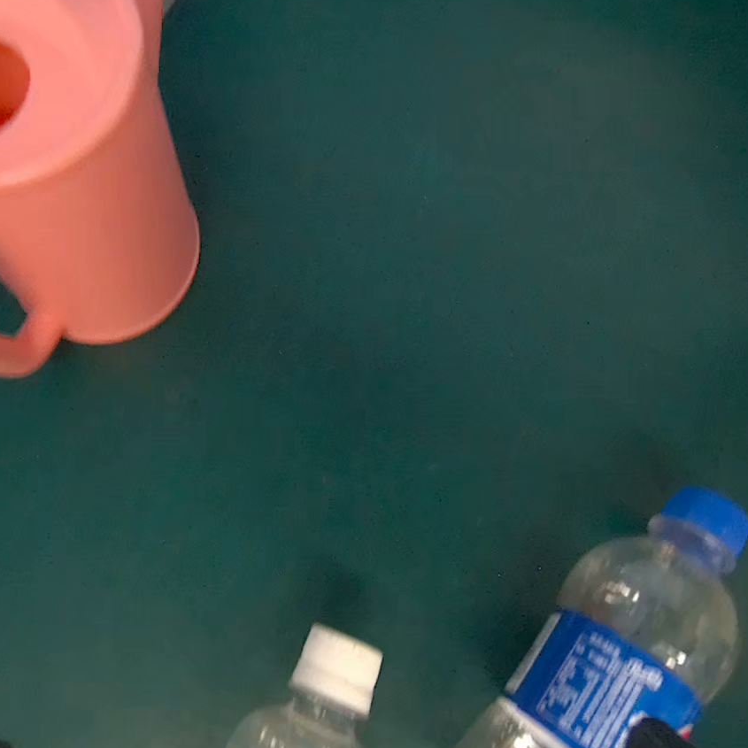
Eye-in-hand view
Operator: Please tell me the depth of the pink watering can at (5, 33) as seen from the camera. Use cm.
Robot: Somewhere near 19.2 cm.
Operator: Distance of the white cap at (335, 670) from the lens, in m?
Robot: Estimated at 0.227 m.
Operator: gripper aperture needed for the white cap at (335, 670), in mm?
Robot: Looks like 30 mm.
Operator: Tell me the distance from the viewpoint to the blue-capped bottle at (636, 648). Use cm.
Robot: Approximately 21.0 cm.
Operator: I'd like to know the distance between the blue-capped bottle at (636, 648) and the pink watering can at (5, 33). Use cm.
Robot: It comes to 28.7 cm.
